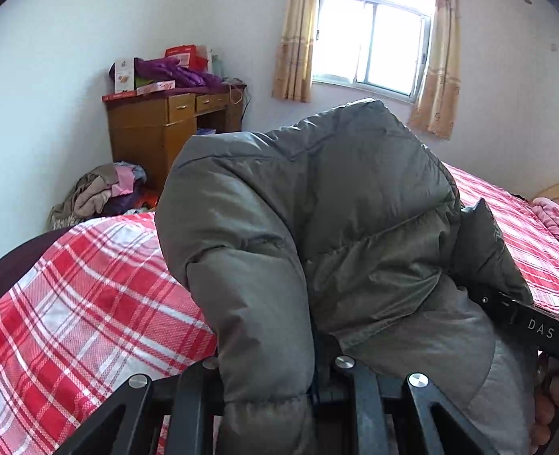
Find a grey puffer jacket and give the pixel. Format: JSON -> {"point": [312, 223]}
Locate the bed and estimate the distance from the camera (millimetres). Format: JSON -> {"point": [72, 288], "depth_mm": 218}
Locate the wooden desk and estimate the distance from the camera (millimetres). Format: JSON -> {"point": [161, 127], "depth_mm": 1203}
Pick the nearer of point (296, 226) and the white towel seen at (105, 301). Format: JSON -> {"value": null}
